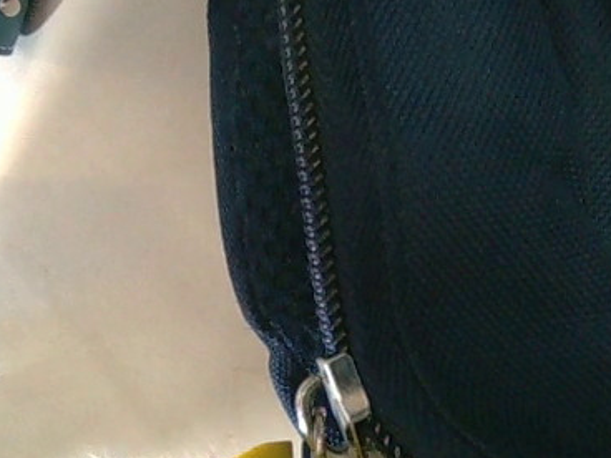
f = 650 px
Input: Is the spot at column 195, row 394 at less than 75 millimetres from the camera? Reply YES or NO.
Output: NO
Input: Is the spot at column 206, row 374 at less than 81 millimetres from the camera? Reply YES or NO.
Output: NO
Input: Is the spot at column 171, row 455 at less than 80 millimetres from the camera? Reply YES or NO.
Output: NO
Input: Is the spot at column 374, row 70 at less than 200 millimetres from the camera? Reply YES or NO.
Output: YES
